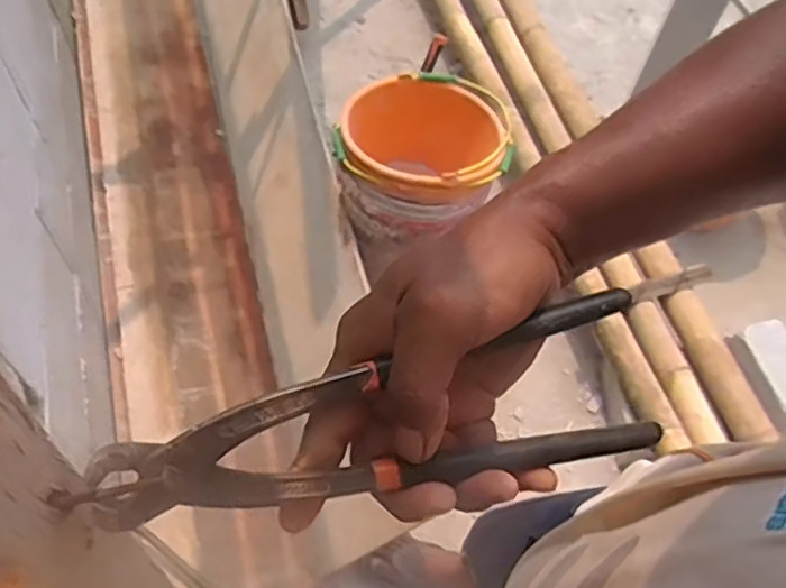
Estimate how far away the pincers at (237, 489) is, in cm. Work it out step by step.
Edge pixels: (99, 518), (631, 297)
True span ~ 22.4 cm
Apparent span = sqrt((631 - 99)**2 + (518 - 297)**2) = 576 px
Focal length ~ 720 px
Distance from the camera = focal length * true span / apparent span = 720 * 22.4 / 576 = 28.0 cm
